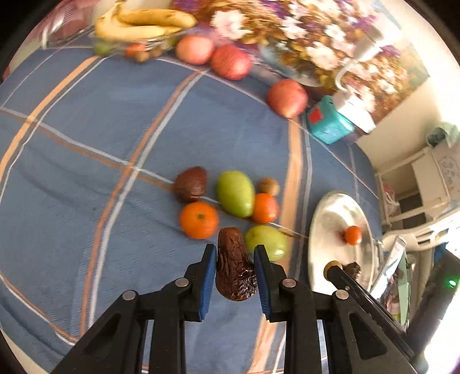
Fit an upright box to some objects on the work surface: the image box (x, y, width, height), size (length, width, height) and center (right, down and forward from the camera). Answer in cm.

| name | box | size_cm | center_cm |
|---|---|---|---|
| green fruit | [217, 171, 38, 47] | [4.6, 3.7, 3.0] | [0.4, 1.0, 19.4] |

